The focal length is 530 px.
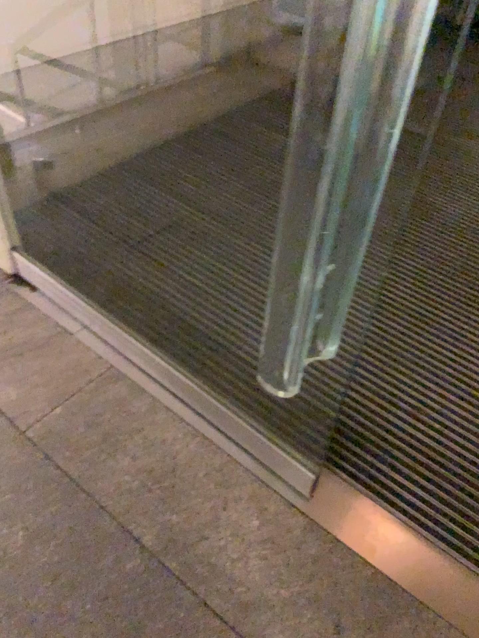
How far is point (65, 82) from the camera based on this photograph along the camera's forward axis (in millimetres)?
2531

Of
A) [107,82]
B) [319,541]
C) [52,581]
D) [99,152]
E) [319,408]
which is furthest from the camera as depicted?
[107,82]

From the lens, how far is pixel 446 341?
175cm

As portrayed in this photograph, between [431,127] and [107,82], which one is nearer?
[107,82]

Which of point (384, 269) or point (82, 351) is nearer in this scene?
point (82, 351)

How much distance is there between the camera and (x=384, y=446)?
4.76 ft

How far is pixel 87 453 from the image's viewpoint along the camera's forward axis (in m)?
1.38

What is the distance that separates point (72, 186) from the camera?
229cm

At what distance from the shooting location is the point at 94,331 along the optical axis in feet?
5.52

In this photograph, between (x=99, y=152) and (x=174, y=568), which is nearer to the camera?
(x=174, y=568)

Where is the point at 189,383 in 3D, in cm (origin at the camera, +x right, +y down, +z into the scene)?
(-14, 21, 153)

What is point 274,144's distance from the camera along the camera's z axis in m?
2.68

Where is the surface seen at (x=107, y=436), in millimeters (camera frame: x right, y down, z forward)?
(-348, 329, 1418)

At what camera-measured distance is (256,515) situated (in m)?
1.29

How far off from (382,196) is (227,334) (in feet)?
3.75

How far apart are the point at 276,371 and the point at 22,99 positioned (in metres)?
1.77

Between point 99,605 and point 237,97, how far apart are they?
269 cm

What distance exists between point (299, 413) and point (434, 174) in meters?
1.61

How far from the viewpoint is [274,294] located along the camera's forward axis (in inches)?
74.3

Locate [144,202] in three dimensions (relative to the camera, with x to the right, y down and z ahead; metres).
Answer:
(-0.39, -0.46, 2.24)

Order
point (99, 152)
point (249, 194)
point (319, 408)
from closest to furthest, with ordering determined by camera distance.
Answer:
point (319, 408), point (249, 194), point (99, 152)

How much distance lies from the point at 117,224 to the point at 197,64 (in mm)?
1566

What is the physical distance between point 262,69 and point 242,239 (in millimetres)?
1786
